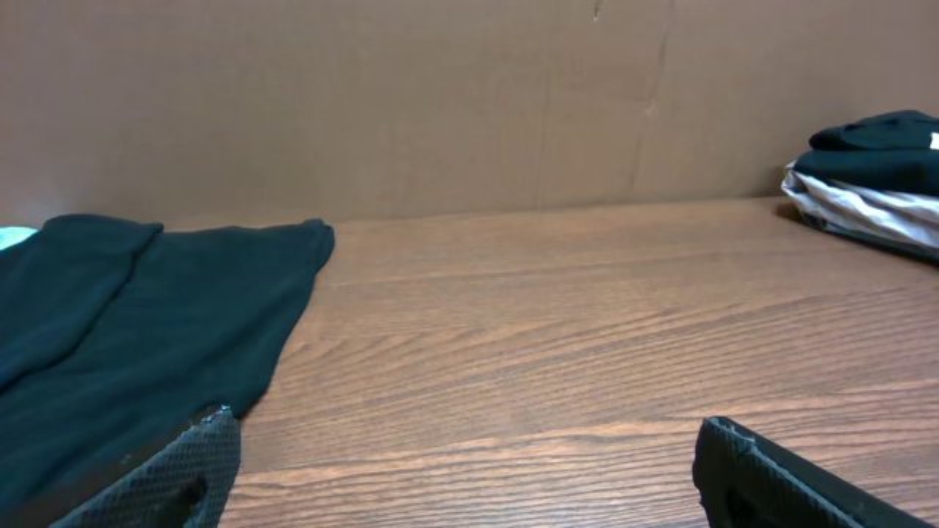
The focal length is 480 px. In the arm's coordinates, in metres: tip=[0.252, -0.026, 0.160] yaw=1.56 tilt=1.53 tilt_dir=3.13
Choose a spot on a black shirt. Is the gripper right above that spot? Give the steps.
Black shirt: at (132, 317)
Going straight down, the gripper lands: below the picture
Error right in the picture ≈ -0.273 m
Error up in the picture ≈ 0.253 m
Picture right, in the arm's axes = (cos(yaw), sin(yaw)) = (cos(1.56), sin(1.56)) = (0.011, 1.000)
Picture up, in the arm's axes = (-sin(yaw), cos(yaw)) = (-1.000, 0.011)
Move = error right × picture right + error up × picture up = -0.273 × (0.011, 1.000) + 0.253 × (-1.000, 0.011) = (-0.256, -0.270) m
New position = tip + move = (0.252, -0.026) + (-0.256, -0.270) = (-0.004, -0.296) m
Distance to move = √((-0.256)² + (-0.270)²) = 0.372 m
Lined up (within 0.02 m)? 0.372 ≥ 0.02, so no
